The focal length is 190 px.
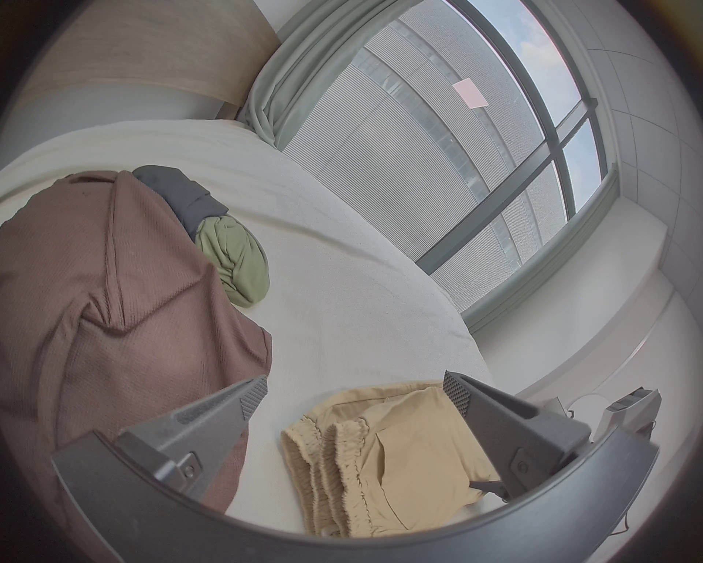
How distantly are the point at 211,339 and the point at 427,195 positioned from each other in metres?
1.400

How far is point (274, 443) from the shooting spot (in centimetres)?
13.7

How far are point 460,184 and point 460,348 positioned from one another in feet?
3.644

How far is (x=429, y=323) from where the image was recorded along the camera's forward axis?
2.162ft

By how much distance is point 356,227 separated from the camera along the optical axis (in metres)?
0.786

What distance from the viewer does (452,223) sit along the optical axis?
1346 mm

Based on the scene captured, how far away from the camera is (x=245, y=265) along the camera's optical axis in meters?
0.208

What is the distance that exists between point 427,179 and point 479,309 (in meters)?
1.268

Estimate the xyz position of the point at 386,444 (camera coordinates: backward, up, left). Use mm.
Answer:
(-175, -188, -40)

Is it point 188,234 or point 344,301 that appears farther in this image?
point 344,301

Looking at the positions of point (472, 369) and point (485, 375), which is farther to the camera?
point (485, 375)

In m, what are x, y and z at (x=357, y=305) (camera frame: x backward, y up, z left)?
(-0.395, -0.051, -0.013)

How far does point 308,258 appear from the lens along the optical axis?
382 mm

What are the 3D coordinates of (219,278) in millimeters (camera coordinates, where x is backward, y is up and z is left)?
(-170, 3, 135)

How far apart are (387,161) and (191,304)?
124.1cm

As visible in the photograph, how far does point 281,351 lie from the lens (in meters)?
0.212

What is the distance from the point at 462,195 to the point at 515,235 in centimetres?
66.6

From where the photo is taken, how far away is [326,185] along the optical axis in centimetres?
111.0

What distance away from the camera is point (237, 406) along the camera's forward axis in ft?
0.206

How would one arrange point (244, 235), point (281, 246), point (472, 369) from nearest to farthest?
1. point (244, 235)
2. point (281, 246)
3. point (472, 369)

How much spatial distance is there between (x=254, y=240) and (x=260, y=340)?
0.147 m

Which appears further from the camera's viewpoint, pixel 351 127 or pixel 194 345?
pixel 351 127

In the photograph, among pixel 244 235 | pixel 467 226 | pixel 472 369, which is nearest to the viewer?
pixel 244 235
